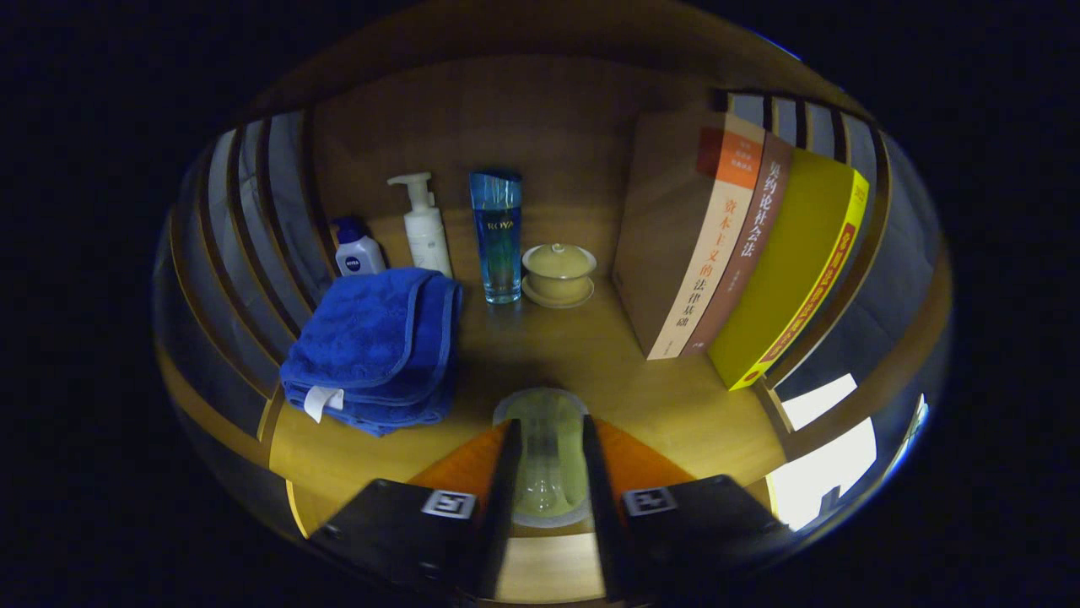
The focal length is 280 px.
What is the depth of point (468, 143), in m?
0.246
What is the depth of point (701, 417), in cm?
22.0
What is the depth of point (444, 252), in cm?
32.5
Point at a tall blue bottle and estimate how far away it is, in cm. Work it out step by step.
Position in the image: (496, 236)
Opposite edges: (476, 238), (520, 237)
Apparent size = √((520 - 476)² + (238 - 237)²) = 44 px
Real size ≈ 4.8 cm
Distance from the camera = focal length · real size / apparent size = 280 · 4.8 / 44 = 30.5 cm
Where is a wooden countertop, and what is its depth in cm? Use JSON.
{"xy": [658, 397], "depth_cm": 24.2}
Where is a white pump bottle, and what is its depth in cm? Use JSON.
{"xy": [424, 226], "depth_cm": 28.3}
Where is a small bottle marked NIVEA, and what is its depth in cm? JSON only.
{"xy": [358, 251], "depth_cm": 28.2}
